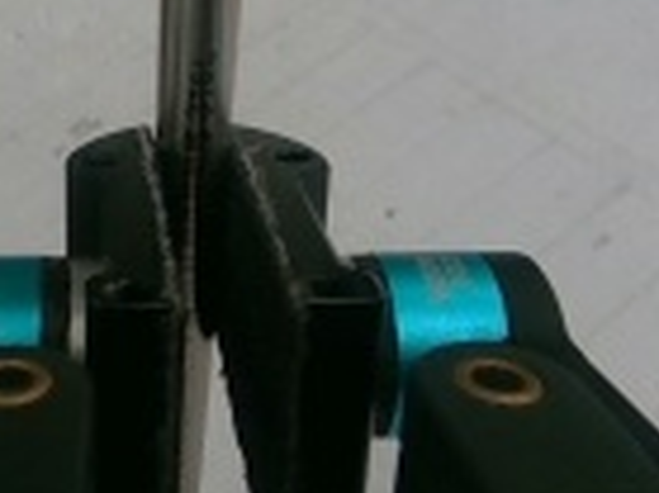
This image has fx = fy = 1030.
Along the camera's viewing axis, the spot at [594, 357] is 22.5 centimeters out.
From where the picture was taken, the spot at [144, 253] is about 8.0 centimeters away.
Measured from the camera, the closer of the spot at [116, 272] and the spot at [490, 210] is the spot at [116, 272].
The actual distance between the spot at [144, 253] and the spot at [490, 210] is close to 17.5 centimeters.
